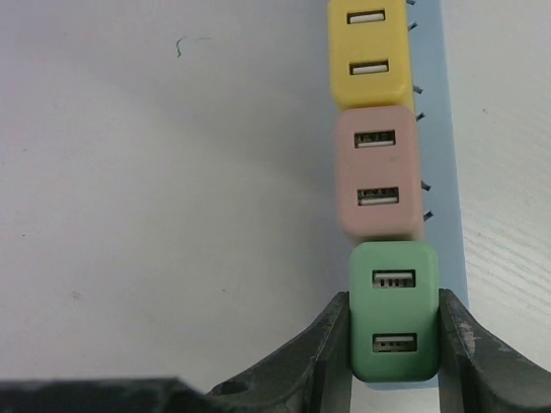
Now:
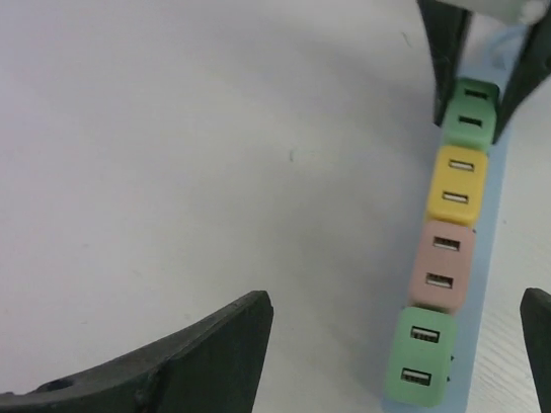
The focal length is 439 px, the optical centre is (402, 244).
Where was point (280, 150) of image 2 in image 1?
[159, 39]
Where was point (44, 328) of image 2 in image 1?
out of view
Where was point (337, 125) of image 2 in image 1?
out of view
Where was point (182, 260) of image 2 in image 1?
[49, 217]
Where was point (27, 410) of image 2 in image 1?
on the gripper
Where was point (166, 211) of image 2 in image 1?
[7, 148]
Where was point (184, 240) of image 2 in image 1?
[46, 188]
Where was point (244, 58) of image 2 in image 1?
out of view
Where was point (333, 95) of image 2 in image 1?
out of view
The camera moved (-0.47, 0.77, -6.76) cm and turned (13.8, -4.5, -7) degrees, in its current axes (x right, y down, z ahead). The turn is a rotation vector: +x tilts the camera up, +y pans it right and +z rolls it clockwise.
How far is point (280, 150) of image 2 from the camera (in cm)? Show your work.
In image 1: (159, 39)
Lens distortion: small
Without the rotation = (159, 39) rotated by (-13.8, 4.5, 7) degrees = (237, 139)
Disparity in x = 237 - 280 = -43 px
Pixels from centre = 237 - 402 = -165 px
Depth = (focal length * move right - pixels from centre * move ahead) / disparity = (439 * (-0.47) - (-165) * (-6.76)) / (-43) = (-206.33 - 1115.4) / (-43) = -1321.73 / (-43) = 30.7 cm
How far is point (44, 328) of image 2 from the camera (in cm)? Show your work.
In image 1: out of view, so can't triangulate
Estimated depth ~ 25.2 cm
